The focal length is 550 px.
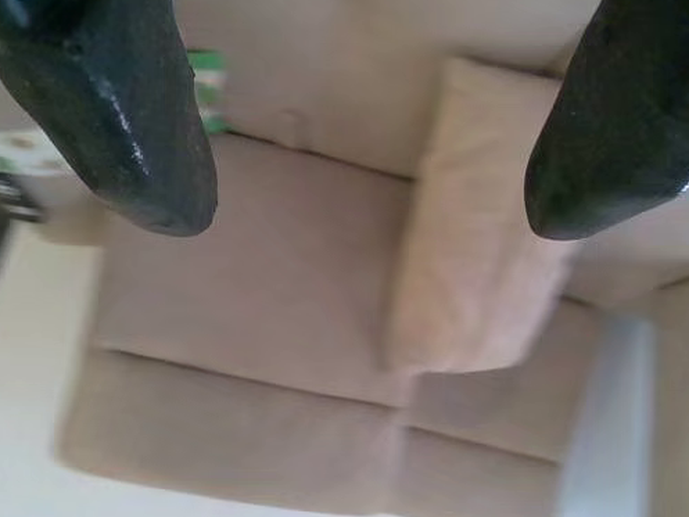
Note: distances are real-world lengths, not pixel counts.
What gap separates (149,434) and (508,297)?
0.605m

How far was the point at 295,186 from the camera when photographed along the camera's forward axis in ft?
3.056

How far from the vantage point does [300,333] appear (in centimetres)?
92.7

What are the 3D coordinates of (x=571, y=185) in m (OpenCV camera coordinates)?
(0.036, -0.012, 0.090)

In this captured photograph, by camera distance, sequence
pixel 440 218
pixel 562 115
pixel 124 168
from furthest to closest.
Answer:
pixel 440 218 > pixel 562 115 > pixel 124 168

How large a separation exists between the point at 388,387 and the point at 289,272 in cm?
26.2

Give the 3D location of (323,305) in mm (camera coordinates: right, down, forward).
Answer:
(-35, 80, 931)

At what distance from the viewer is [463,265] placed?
82.6 cm

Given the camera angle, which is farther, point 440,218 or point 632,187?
point 440,218

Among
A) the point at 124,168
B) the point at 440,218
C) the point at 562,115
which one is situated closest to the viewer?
the point at 124,168

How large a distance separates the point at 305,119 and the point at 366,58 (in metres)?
0.135

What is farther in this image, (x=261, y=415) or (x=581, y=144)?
(x=261, y=415)

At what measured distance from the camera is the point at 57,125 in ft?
0.208

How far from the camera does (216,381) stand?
35.87 inches

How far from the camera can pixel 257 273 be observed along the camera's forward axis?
91.4 cm

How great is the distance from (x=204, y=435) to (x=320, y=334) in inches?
9.89

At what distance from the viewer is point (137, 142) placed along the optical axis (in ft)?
0.221

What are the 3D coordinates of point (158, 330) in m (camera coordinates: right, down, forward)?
(-0.303, 0.119, 0.898)

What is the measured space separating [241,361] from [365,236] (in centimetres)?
29.3

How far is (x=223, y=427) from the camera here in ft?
2.950

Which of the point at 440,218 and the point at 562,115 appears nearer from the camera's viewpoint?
the point at 562,115

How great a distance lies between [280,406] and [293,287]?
0.200m

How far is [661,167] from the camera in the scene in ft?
0.237
